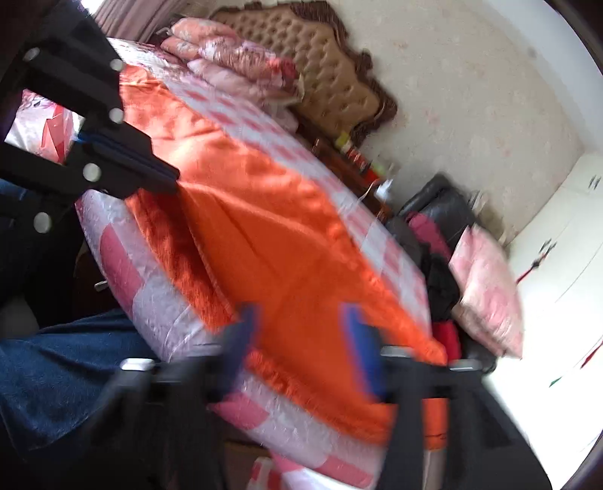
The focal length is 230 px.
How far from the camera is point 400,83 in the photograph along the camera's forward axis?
4.192 feet

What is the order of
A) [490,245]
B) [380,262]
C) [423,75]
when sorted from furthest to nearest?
[423,75], [490,245], [380,262]

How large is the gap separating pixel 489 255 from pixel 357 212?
0.910 m

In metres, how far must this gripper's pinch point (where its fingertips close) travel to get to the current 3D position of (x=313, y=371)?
0.053

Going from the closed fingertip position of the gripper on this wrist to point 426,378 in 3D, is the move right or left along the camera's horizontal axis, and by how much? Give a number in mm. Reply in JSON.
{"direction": "right", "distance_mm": 39}

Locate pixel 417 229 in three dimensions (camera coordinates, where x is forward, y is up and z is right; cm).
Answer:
(113.1, 10.7, 61.0)

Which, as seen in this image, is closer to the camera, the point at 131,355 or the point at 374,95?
the point at 131,355

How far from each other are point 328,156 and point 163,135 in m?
1.094

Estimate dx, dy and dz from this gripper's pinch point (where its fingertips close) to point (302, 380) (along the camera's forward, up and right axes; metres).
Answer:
(0.013, -0.055, -0.002)

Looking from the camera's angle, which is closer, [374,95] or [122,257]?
[122,257]

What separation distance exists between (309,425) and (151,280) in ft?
0.459

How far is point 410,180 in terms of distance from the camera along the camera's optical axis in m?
1.542

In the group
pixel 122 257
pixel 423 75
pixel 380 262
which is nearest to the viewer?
pixel 122 257

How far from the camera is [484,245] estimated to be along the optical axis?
0.966 meters

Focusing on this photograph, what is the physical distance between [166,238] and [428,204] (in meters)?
1.485

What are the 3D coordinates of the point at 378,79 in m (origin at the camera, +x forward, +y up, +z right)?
(1.309, 1.258, 0.561)

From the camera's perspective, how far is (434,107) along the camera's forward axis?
1.274 meters

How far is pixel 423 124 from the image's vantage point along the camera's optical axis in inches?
53.37

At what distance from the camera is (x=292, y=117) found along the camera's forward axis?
142.7 centimetres

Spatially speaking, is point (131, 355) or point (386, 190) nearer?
point (131, 355)

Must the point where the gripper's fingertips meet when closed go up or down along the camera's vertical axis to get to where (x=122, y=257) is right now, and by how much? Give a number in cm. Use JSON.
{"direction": "up", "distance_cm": 3.1}

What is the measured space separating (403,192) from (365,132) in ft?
1.708

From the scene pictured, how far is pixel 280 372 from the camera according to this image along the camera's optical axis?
0.138 meters

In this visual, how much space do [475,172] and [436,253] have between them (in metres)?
1.017

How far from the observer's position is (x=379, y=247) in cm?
48.9

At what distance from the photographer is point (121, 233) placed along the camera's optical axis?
122 millimetres

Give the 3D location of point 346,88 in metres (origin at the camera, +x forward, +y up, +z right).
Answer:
(1.344, 1.147, 0.310)
